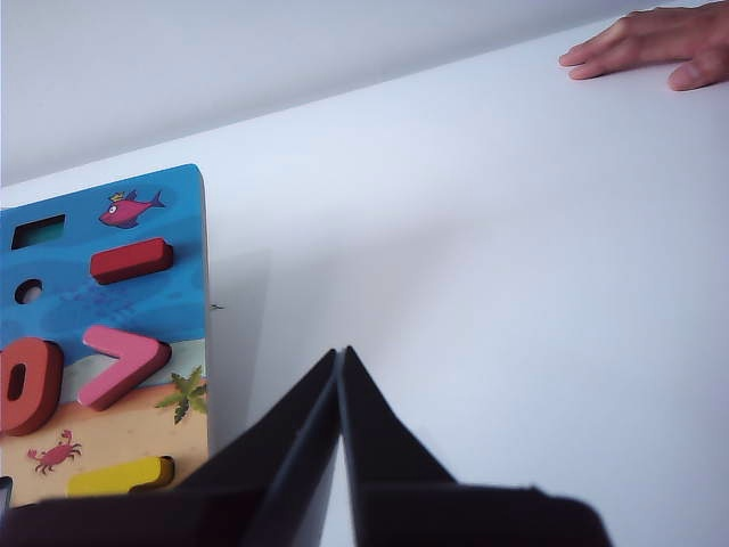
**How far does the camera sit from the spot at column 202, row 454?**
roughly 8 in

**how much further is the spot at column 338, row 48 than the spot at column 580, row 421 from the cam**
roughly 12 in

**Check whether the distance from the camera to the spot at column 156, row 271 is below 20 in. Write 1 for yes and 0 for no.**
1

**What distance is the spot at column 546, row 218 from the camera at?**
roughly 13 in

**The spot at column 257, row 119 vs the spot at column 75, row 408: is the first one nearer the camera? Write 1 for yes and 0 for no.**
0

